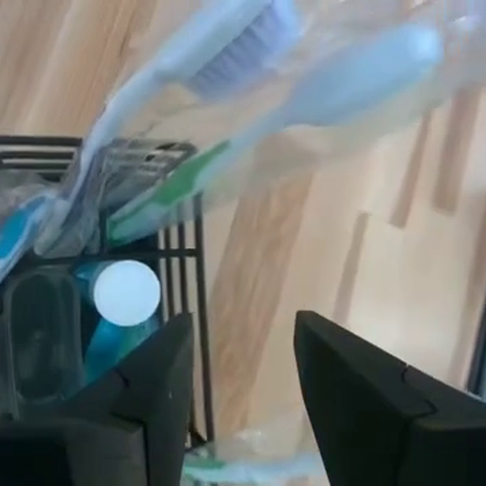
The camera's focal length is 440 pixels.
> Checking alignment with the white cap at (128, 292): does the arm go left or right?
Left.
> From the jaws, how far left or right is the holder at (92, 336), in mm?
Left 49 millimetres.
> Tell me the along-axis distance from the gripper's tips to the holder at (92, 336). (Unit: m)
0.03 metres.
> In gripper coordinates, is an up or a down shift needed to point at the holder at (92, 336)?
Down.
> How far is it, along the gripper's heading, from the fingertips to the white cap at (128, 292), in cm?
3 centimetres.
